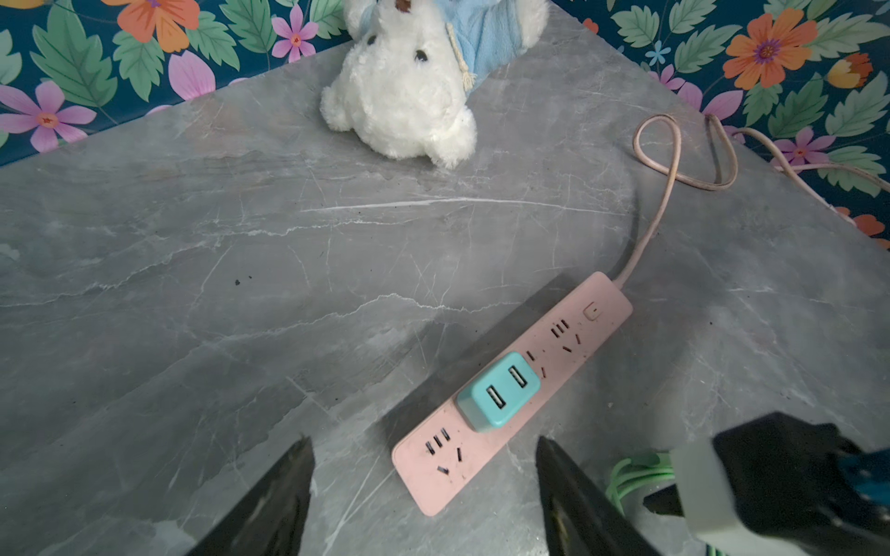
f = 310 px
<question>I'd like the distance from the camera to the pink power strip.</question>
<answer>10.0 in.</answer>
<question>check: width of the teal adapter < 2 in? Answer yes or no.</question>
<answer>Yes.</answer>
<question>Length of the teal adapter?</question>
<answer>1.9 in.</answer>
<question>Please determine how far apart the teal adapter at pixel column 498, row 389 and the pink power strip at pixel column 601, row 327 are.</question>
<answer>5.1 in.</answer>
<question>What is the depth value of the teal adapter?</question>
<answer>7.0 in.</answer>
